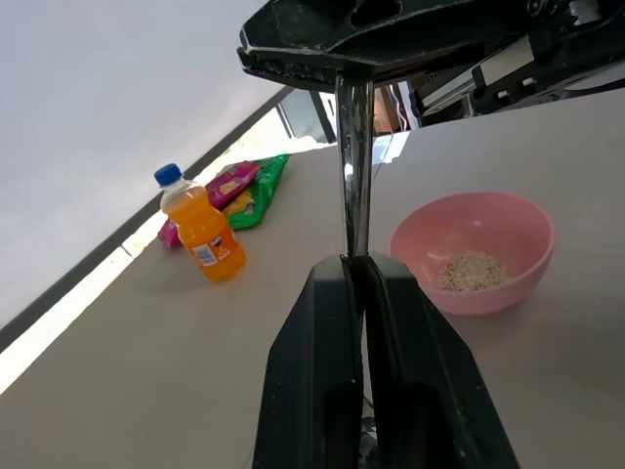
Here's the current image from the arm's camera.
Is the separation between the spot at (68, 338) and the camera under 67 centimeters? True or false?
true

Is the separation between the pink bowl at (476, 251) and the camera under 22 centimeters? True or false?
false

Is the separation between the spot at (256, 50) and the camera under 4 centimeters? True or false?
false

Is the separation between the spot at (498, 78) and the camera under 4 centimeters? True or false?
false

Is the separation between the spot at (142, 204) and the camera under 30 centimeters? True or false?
false

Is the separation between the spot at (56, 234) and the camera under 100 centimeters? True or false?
true

